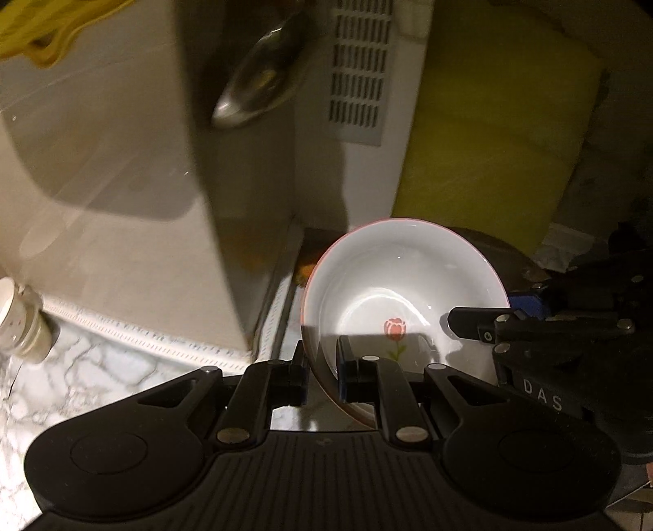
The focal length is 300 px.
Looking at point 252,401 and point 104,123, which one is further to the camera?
point 104,123

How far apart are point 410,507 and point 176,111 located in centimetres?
16.4

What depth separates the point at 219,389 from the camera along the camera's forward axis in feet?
0.277

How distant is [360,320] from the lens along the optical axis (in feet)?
0.553

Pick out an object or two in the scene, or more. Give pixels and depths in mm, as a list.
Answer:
- marble counter [82,388]: 326 mm
- tall beige appliance [123,184]: 157 mm
- white bowl [404,286]: 172 mm

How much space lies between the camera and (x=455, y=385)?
0.269 ft

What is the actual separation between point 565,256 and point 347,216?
1.782 feet

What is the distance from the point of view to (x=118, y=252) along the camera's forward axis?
0.214 m

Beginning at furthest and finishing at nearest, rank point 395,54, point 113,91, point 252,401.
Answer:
point 395,54, point 113,91, point 252,401

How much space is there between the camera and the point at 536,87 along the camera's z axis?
32.8 cm

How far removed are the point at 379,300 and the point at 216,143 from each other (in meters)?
0.132

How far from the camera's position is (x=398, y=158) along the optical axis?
382 mm

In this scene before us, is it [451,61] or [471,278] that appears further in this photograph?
[451,61]

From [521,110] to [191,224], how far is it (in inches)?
19.40

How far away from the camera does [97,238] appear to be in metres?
0.203

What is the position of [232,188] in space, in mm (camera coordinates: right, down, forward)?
(-63, -60, 204)

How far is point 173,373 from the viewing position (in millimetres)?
364

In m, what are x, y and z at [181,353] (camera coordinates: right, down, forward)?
(-0.167, 0.093, 0.327)
